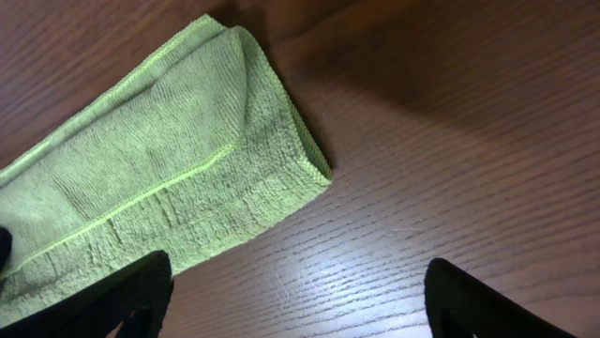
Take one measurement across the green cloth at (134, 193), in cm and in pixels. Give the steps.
Actual size ≈ 12.8 cm
Endpoints: (83, 109), (181, 271)
Size in pixels = sqrt((181 - 83)^2 + (271 - 109)^2) = 189 px
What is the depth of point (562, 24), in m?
0.138
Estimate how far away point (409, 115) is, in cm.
16.0
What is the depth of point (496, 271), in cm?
16.3
